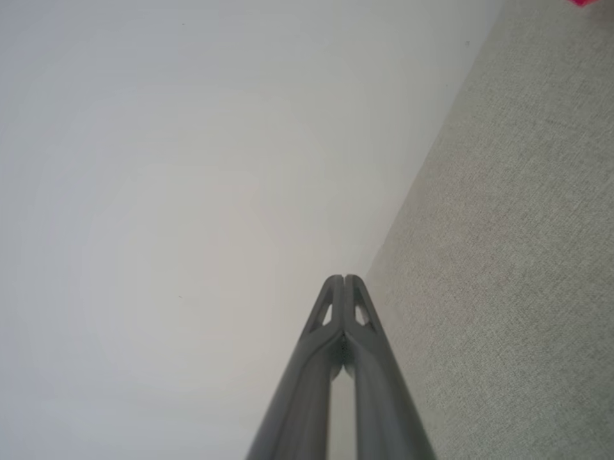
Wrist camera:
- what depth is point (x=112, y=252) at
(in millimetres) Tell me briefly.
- 568 mm.
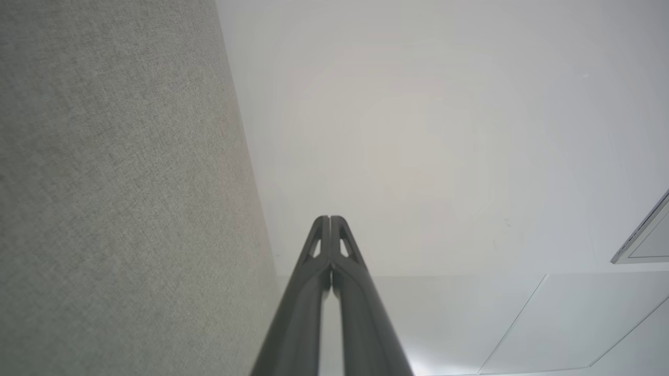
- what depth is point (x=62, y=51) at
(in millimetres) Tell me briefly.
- 123 mm.
